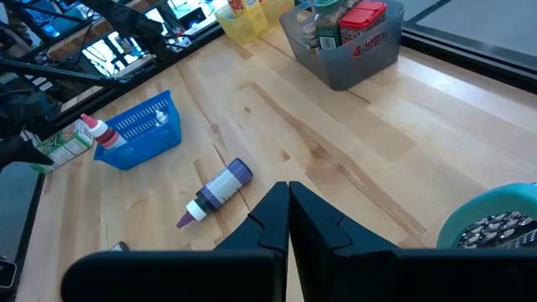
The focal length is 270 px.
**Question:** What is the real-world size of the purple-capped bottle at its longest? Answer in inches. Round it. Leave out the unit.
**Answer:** 5

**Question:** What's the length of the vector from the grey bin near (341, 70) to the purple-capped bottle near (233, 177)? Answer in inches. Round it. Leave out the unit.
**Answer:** 9

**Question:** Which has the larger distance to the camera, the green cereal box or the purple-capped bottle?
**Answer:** green cereal box

